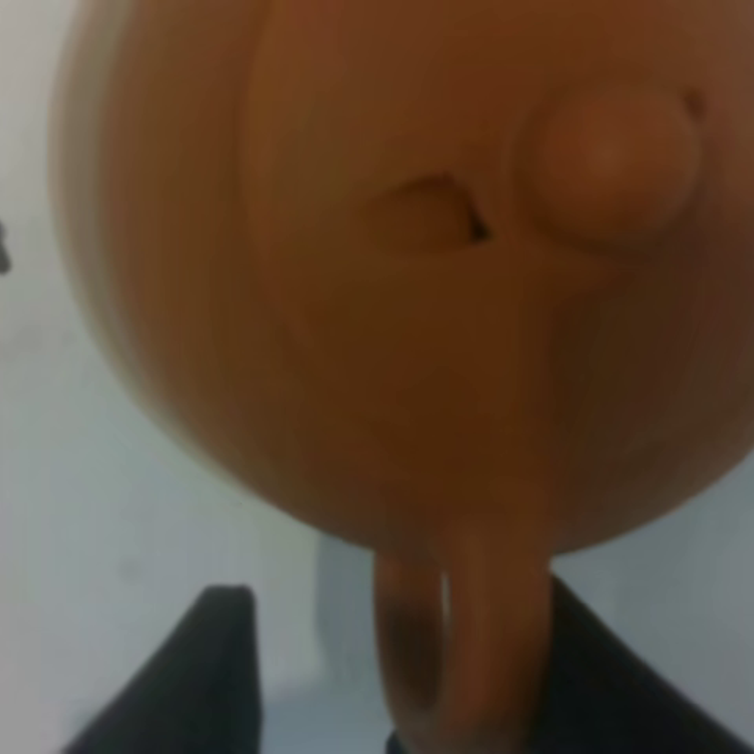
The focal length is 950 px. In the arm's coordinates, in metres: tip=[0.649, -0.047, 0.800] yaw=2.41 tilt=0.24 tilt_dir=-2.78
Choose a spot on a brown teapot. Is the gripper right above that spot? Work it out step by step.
Brown teapot: at (388, 266)
Going straight down, the gripper lands at: (365, 617)
Offset right in the picture ≈ -0.004 m
Offset up in the picture ≈ 0.046 m
Picture right, in the arm's axes = (cos(yaw), sin(yaw)) = (cos(2.41), sin(2.41)) = (-0.744, 0.668)
Picture up, in the arm's axes = (-sin(yaw), cos(yaw)) = (-0.668, -0.744)
Move = offset right * picture right + offset up * picture up = -0.004 * (-0.744, 0.668) + 0.046 * (-0.668, -0.744) = (-0.028, -0.037) m
New position = tip + move = (0.649, -0.047) + (-0.028, -0.037) = (0.621, -0.084) m
Length of the move = sqrt((-0.028)^2 + (-0.037)^2) = 0.046 m
Lined up (within 0.02 m)? 0.046 >= 0.02, so no
